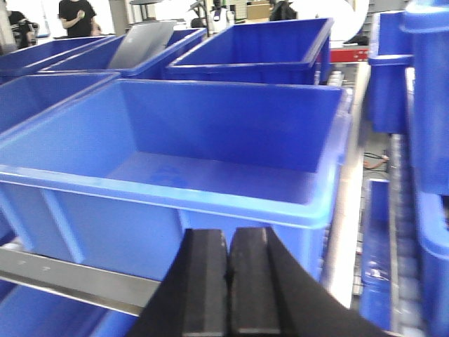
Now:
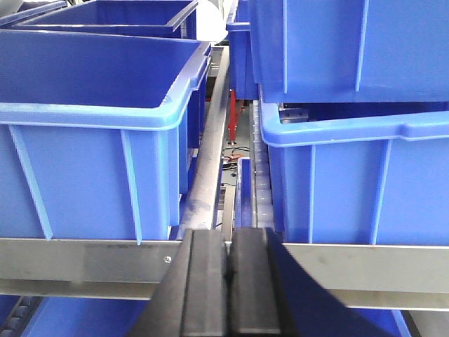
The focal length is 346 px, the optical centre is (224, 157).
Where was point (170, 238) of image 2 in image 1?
hidden
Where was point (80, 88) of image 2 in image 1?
[222, 131]
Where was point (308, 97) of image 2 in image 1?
out of view
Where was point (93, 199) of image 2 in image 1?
hidden
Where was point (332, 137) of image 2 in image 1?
out of view
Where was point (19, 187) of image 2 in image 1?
hidden
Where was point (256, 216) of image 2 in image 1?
[401, 296]
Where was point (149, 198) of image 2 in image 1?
hidden
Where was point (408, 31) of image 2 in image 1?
out of view
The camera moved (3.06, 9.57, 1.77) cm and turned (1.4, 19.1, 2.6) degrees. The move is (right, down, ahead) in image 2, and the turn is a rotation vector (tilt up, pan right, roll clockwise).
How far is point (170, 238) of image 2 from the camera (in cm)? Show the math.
Same point in image 1: hidden, so can't triangulate
Estimated depth ~ 38.9 cm
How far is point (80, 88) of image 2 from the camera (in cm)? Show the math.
Same point in image 1: (222, 131)
Lens distortion: small
Corrected for the turn = (222, 131) rotated by (-1.4, -19.1, -2.6) degrees = (101, 141)
Shift in y = 141 - 88 = 53 px
Pixels from centre = 141 - 157 = -16 px
Depth = (focal length * move down - pixels from centre * move ahead) / shift = (346 * 9.57 - (-16) * 1.77) / 53 = (3311.22 - (-28.32)) / 53 = 3339.54 / 53 = 63.0 cm
